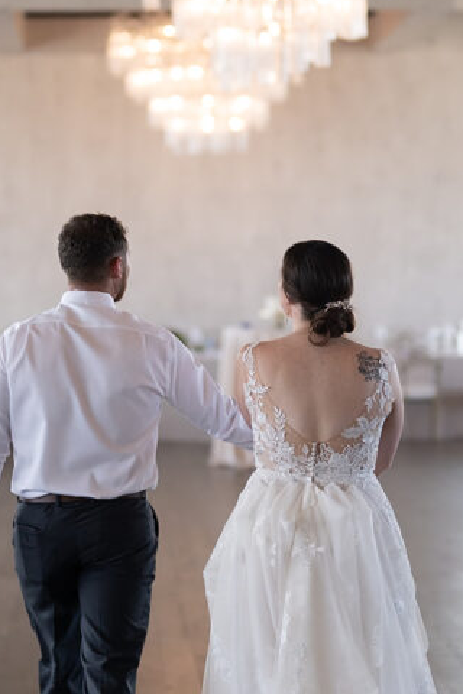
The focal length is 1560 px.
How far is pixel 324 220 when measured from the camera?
1739cm

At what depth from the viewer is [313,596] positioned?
3.89m

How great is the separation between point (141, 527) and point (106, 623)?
10.1 inches

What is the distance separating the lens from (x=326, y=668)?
386cm

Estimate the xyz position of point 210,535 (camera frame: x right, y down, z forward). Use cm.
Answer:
(-13, 114, 950)

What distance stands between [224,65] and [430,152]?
760cm

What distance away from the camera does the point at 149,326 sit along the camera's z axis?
159 inches

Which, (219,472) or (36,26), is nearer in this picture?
(219,472)

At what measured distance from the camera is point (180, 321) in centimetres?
1751

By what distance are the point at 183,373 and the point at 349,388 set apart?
43cm

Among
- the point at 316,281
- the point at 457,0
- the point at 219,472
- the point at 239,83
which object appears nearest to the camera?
the point at 316,281

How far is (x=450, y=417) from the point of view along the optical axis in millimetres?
15144

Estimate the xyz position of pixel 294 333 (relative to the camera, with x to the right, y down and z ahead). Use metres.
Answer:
(0.16, -0.04, 4.00)

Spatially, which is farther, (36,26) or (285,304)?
(36,26)

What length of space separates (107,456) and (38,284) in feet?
44.4

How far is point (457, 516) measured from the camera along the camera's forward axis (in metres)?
10.3

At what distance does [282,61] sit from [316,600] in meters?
7.11

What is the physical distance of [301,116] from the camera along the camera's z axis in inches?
683

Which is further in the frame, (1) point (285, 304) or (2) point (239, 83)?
(2) point (239, 83)

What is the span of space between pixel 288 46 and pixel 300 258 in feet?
21.1

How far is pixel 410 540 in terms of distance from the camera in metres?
9.34

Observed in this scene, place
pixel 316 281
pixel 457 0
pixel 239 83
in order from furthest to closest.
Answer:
1. pixel 457 0
2. pixel 239 83
3. pixel 316 281

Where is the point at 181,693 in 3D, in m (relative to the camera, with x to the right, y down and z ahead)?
(-0.19, 1.31, 5.99)
